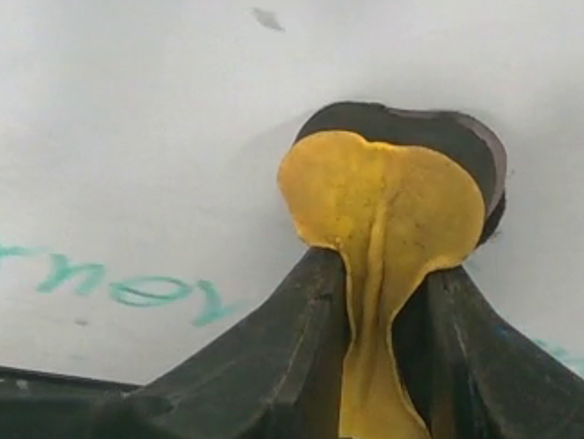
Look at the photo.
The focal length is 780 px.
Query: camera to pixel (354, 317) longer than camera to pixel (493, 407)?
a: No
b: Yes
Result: b
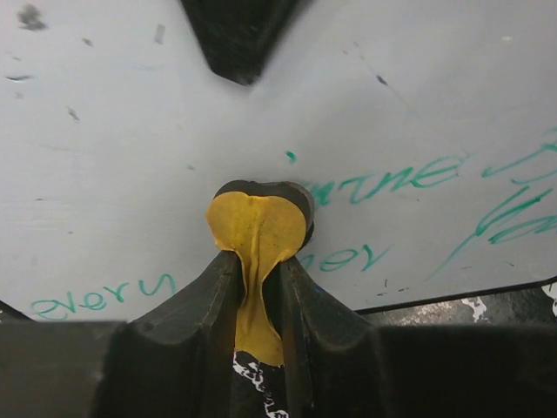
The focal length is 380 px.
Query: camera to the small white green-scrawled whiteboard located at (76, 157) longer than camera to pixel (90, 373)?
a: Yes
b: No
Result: a
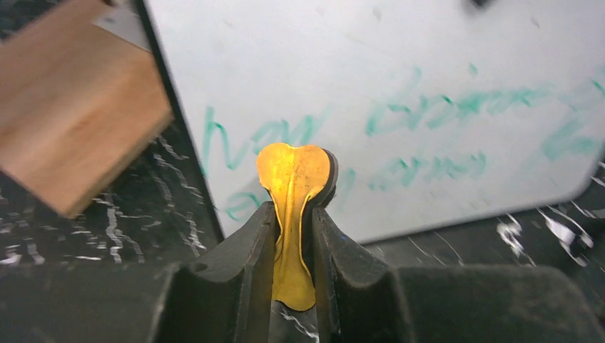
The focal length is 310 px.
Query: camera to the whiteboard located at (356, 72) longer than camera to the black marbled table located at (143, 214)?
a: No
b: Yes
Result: a
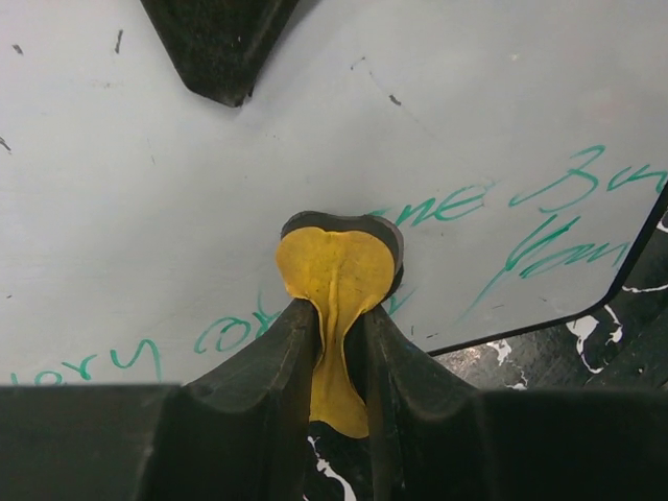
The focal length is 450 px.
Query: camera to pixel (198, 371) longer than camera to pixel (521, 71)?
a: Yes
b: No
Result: a
